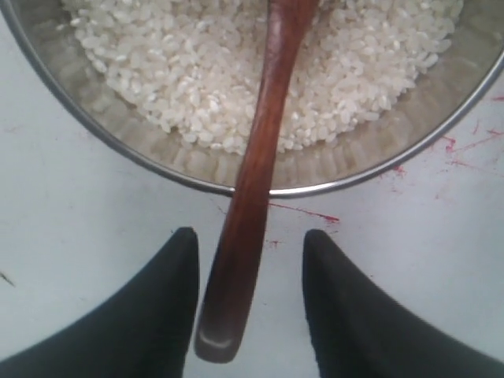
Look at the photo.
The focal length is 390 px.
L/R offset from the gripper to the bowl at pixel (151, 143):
left 3 centimeters
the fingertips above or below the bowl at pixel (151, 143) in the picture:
below
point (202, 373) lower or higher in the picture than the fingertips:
lower
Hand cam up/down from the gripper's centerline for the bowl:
up
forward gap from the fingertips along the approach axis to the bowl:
2 centimeters
